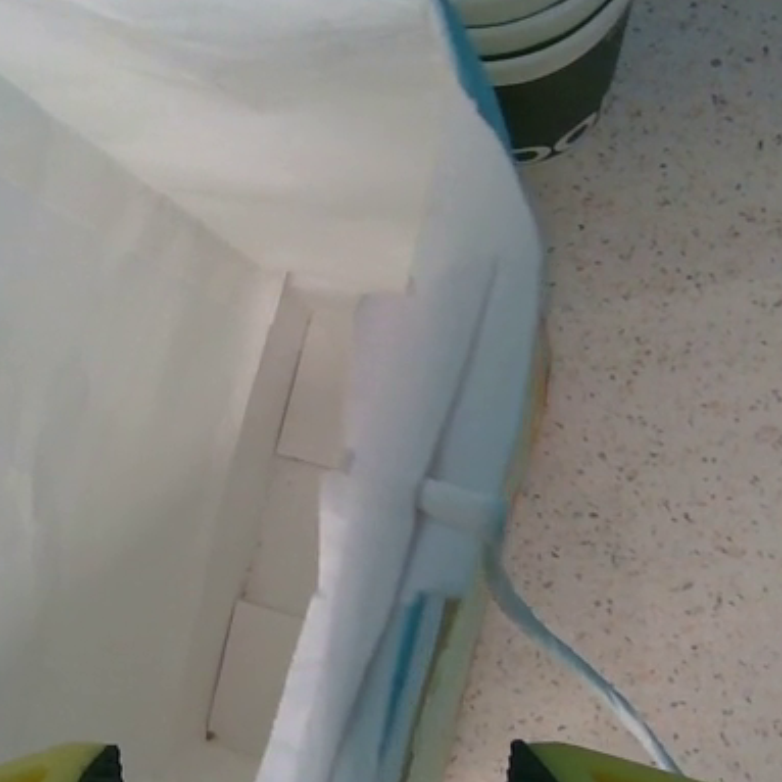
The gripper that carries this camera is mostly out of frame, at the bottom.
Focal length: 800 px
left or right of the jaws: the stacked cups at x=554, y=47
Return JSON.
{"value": "right"}
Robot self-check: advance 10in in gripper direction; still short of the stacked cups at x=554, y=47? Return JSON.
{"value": false}
